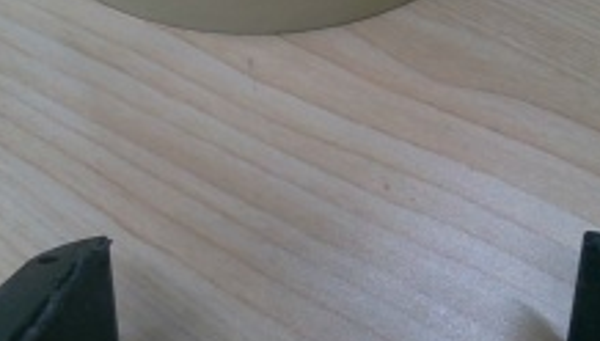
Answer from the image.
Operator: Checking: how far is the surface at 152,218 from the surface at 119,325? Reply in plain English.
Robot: Approximately 22 mm.
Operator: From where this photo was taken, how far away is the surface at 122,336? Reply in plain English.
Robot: About 101 mm from the camera.
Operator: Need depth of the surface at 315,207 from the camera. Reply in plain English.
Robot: It's 116 mm away.
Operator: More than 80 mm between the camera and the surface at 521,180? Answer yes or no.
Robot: Yes.
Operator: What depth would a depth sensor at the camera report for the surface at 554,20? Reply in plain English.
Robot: Its depth is about 146 mm.
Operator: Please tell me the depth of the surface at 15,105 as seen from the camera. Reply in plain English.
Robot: Somewhere near 129 mm.
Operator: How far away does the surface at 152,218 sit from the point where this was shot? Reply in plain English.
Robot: The depth is 114 mm.
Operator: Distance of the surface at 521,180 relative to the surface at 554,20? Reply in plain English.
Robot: I get 48 mm.
